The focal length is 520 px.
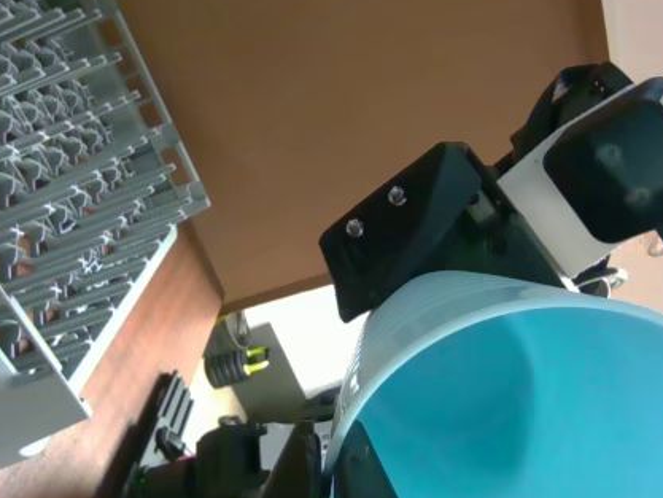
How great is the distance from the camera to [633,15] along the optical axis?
267.0cm

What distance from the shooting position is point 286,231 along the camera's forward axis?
98.0 centimetres

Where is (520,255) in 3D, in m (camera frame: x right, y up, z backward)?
(0.072, -0.002, -0.195)

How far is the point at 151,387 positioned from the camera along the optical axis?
0.668 m

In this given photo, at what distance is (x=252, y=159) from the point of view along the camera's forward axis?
921 mm

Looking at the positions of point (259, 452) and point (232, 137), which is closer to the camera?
point (259, 452)

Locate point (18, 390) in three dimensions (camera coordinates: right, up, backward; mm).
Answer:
(-229, -104, -372)

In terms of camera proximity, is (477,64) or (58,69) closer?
(58,69)

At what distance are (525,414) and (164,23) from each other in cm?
86.3

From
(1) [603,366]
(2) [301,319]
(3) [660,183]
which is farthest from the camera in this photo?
(2) [301,319]

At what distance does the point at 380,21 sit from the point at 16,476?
0.763m

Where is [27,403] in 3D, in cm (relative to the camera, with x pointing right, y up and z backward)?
(-22.5, -11.4, -37.6)

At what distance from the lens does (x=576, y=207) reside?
192mm

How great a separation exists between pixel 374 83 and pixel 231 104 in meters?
0.243

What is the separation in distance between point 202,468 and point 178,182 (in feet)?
1.549

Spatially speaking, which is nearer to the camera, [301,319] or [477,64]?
[477,64]

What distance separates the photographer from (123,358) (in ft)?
2.051

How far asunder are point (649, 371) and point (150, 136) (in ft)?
2.376

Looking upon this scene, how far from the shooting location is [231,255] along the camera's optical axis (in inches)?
39.47

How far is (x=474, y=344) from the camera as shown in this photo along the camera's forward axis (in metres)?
0.144

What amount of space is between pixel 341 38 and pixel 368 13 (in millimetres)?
56

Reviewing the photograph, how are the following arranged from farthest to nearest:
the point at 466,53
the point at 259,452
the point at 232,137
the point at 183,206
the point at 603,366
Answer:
the point at 232,137 → the point at 466,53 → the point at 183,206 → the point at 259,452 → the point at 603,366

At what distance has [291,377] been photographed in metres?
2.756
